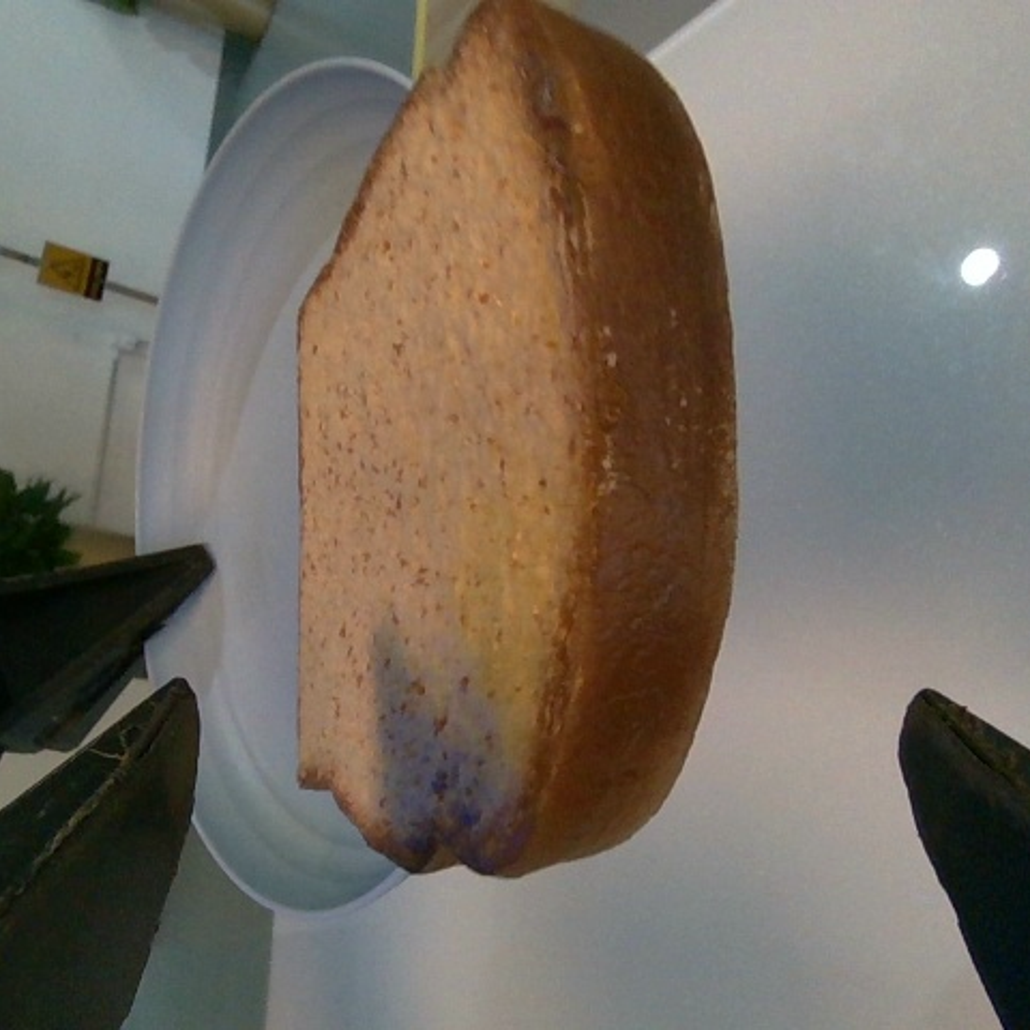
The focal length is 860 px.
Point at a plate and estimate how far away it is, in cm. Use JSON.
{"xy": [217, 434], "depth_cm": 29.8}
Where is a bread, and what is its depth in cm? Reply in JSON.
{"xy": [518, 395], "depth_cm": 9.6}
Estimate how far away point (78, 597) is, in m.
0.274
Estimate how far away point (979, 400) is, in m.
0.364
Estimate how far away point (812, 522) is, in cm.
41.8
